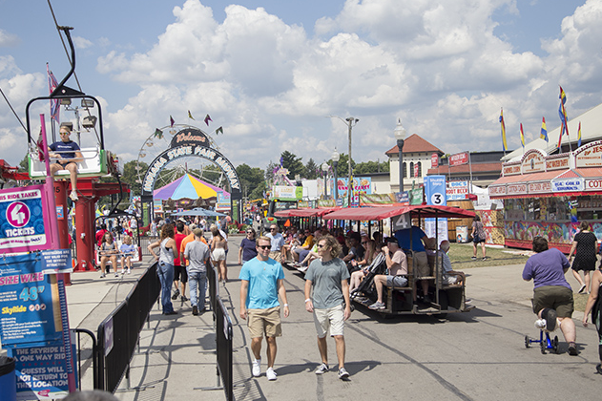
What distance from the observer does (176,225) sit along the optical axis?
46.9 ft

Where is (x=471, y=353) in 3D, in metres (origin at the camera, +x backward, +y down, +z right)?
(-8.67, 2.20, 2.46)

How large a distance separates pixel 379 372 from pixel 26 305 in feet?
14.2

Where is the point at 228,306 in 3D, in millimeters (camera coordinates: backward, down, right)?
(-13832, 2398, -1647)

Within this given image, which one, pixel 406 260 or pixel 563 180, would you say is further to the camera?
pixel 563 180

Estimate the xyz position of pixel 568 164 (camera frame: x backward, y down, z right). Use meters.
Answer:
(-23.96, -1.41, 10.55)

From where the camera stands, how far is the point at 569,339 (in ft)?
27.4

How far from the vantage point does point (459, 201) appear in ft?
113

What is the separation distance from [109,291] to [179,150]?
34144 mm

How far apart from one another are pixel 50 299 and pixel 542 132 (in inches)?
1380

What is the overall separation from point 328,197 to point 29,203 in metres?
47.2

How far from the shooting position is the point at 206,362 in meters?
8.66

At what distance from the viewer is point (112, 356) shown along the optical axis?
6.00m

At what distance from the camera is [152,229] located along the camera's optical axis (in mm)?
42526

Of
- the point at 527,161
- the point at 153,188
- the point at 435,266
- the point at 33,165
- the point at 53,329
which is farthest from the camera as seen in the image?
the point at 153,188

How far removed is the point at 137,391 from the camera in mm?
7181

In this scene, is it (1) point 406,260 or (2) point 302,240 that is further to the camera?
(2) point 302,240

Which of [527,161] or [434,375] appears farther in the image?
[527,161]

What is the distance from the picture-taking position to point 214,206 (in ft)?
174

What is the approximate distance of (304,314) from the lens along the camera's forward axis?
41.9 ft

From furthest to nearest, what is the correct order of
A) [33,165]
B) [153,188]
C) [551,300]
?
[153,188] > [33,165] > [551,300]

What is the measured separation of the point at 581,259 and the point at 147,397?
9942 mm

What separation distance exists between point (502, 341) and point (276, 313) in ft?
13.5
